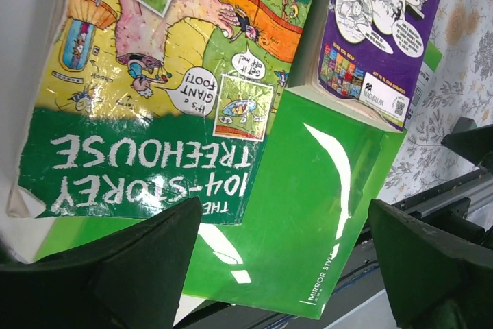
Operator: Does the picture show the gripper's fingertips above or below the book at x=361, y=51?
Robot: Below
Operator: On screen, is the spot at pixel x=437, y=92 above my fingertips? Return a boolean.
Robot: True
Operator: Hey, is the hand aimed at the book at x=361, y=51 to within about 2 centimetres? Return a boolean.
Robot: False
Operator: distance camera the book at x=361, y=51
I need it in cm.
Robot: 23.2 centimetres
